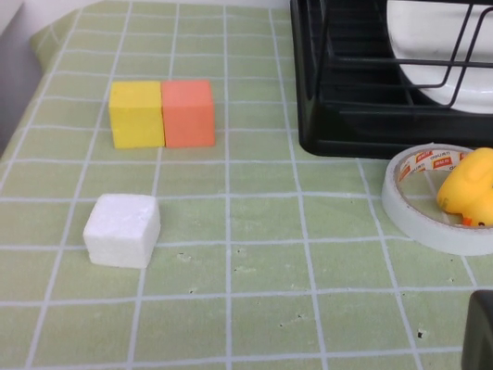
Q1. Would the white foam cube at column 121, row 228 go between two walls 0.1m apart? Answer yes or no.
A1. yes

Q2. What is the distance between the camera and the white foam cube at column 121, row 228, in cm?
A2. approximately 32.8cm

